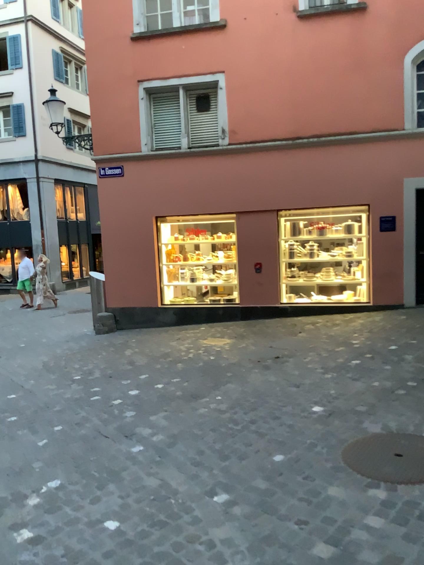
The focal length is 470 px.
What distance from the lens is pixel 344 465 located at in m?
2.99

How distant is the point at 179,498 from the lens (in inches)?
109

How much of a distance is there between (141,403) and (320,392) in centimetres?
174

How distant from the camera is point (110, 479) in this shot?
3.09 meters

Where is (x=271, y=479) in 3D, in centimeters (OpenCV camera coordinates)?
(37, 125, 290)

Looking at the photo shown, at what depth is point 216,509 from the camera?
2.61 metres

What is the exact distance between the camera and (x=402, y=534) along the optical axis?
7.39ft

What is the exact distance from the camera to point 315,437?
3453 millimetres

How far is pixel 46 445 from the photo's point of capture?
3.79 metres

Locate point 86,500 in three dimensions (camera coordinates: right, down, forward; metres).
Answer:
(-0.75, 1.35, 2.82)

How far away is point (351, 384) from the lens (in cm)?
453

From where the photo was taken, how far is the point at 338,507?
253 centimetres

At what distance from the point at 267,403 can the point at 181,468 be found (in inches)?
51.4

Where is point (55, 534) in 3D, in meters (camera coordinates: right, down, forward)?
(-0.82, 1.36, 2.49)
